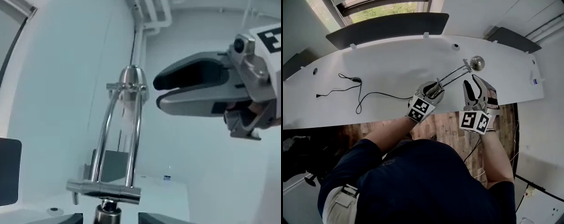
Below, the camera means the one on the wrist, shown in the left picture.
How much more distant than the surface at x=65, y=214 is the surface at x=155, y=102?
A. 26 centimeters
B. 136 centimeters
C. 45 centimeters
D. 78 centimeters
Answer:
B
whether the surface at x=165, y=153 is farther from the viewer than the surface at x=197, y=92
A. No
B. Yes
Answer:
B
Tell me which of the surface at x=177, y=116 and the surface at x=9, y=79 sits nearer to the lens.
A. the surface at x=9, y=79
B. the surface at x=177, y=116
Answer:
A
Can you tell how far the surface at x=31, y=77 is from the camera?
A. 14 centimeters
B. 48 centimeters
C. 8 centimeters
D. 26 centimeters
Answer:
B
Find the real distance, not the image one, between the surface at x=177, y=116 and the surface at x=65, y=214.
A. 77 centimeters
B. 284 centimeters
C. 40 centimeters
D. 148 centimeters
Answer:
D
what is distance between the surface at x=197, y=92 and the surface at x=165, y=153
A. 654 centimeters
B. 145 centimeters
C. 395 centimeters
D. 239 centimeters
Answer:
B
